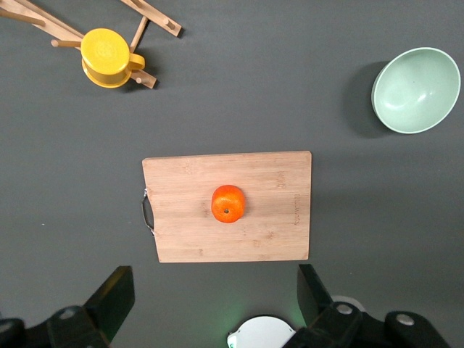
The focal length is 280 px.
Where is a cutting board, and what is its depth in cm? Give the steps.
Pixel: (271, 232)
Edge pixels: (153, 211), (310, 205)
Apparent size = √((310 - 153)² + (211 - 205)²) = 157 px
Real size ≈ 32.3 cm
Depth = focal length · real size / apparent size = 280 · 32.3 / 157 = 57.6 cm
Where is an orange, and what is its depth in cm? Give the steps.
Pixel: (228, 201)
Edge pixels: (228, 185), (228, 222)
Apparent size = 222 - 185 = 37 px
Real size ≈ 7.1 cm
Depth = focal length · real size / apparent size = 280 · 7.1 / 37 = 53.7 cm
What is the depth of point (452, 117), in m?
0.513
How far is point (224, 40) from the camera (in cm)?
49.4
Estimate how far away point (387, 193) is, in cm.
56.4
